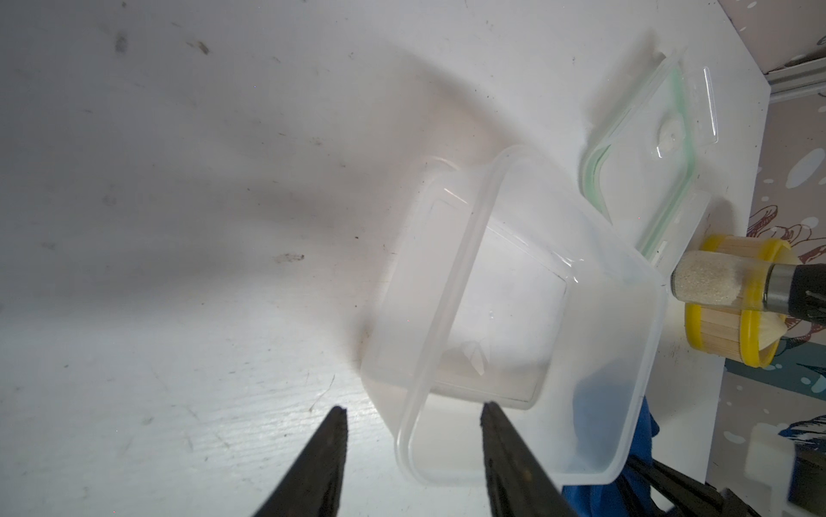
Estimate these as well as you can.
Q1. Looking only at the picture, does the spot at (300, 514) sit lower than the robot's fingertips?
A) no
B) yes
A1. B

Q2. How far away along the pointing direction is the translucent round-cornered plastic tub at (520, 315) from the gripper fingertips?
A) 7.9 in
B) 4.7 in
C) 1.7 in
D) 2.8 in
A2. B

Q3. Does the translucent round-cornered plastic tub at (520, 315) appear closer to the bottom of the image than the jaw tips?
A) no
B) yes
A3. A

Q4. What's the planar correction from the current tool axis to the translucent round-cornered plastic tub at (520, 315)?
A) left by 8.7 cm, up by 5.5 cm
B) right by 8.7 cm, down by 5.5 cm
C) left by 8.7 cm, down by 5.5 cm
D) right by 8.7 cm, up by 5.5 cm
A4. B

